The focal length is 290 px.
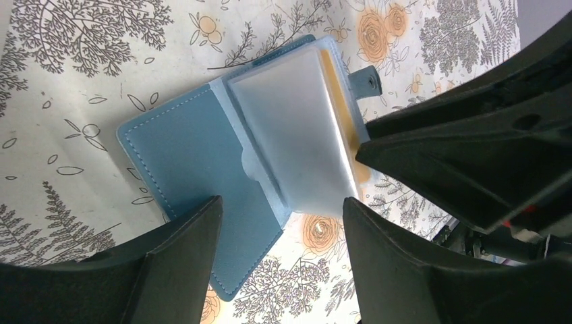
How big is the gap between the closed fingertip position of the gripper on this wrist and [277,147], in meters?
0.034

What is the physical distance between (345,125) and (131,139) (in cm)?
10.2

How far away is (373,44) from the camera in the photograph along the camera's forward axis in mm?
255

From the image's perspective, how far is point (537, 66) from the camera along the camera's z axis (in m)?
0.133

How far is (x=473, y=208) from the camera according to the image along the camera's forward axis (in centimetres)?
15.7

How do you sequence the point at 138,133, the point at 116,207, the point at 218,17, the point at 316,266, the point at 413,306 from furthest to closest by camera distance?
the point at 316,266
the point at 218,17
the point at 116,207
the point at 138,133
the point at 413,306

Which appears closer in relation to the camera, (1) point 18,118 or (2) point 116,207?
(1) point 18,118

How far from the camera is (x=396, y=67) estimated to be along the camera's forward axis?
0.276 metres

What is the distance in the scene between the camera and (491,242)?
0.371m

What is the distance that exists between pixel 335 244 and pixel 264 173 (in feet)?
0.352

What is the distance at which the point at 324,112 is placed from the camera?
14.8cm

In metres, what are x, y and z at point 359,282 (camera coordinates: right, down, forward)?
(0.029, 0.047, 0.117)

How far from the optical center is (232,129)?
0.156 metres

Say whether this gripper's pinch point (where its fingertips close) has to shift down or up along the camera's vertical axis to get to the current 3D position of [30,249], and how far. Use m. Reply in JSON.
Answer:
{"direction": "down", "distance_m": 0.019}

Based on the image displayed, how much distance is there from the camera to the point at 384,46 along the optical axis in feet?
0.864

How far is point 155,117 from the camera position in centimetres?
12.7

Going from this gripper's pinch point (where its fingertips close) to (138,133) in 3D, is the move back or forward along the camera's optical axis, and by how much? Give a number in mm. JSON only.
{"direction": "back", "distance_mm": 28}

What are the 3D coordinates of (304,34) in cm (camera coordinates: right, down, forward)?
(1.2, -9.4, 20.9)

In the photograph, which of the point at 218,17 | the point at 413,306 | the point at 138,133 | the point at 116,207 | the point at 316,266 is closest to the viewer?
the point at 413,306

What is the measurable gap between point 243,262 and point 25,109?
124mm

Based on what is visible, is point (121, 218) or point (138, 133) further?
point (121, 218)

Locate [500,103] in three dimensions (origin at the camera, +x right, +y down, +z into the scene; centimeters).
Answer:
(11.1, -3.2, 14.9)

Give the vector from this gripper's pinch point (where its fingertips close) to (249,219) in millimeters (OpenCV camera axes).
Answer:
(-19, 12, 15)

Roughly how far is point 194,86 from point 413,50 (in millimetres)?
231

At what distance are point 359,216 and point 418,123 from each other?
85 millimetres

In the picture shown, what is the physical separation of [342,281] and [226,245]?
138 mm

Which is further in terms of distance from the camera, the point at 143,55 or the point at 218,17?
the point at 218,17
